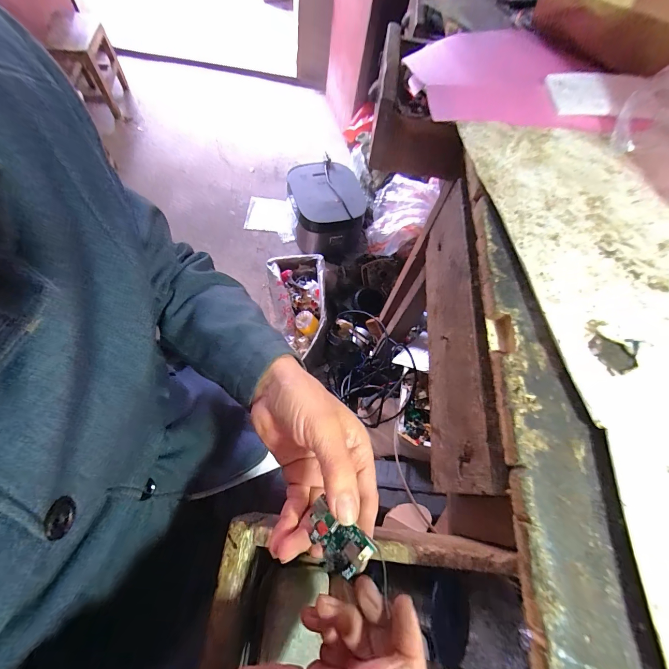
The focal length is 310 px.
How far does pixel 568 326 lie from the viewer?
249 mm

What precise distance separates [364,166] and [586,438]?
1228mm

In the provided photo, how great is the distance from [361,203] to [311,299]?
0.391m

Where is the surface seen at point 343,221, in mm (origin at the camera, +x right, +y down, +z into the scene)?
(31, -385, 1064)

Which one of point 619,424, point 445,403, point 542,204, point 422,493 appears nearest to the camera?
point 619,424

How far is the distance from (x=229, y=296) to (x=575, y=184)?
1.288 feet

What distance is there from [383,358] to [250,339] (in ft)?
2.464

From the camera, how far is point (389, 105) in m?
0.498

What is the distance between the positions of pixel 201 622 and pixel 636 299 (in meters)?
0.523

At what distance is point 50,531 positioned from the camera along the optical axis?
0.561ft

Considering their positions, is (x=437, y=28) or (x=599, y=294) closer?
(x=599, y=294)

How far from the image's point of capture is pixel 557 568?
0.183 meters

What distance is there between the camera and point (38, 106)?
0.176 metres

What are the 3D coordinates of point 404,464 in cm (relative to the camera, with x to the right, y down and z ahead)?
(15.5, 28.9, 69.8)

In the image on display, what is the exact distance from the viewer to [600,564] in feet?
0.610

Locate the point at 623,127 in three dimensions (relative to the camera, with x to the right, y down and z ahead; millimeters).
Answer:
(343, -246, 371)

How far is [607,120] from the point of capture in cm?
37.9

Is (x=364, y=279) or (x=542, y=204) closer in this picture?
(x=542, y=204)

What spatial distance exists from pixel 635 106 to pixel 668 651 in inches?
20.18

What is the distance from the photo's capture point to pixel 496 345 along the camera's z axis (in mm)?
261

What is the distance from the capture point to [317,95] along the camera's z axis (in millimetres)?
1487

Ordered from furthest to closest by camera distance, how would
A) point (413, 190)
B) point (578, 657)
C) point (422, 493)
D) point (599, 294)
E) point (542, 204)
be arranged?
1. point (413, 190)
2. point (422, 493)
3. point (542, 204)
4. point (599, 294)
5. point (578, 657)

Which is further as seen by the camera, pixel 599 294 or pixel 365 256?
pixel 365 256
